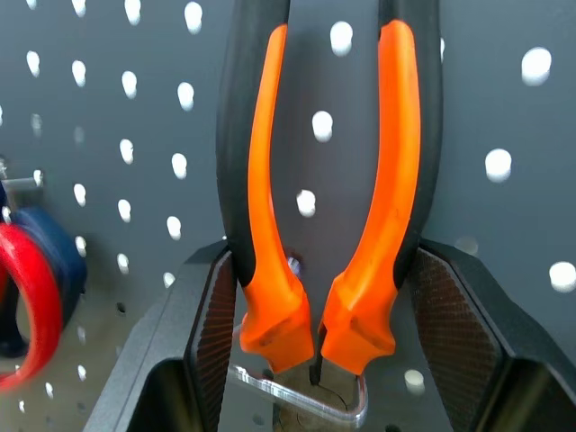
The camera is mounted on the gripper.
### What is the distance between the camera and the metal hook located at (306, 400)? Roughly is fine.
12 centimetres.

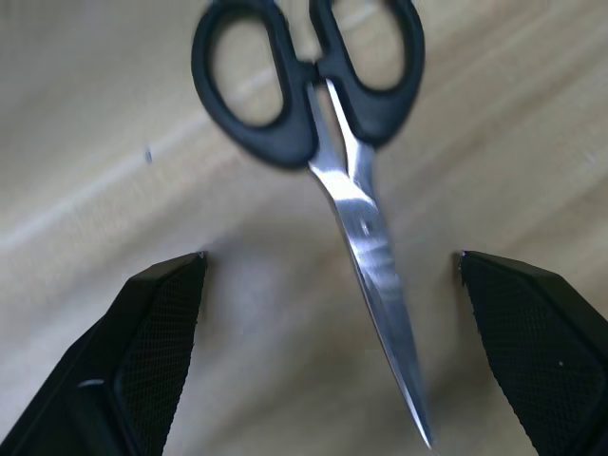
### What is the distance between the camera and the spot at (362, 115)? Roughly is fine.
11 centimetres.

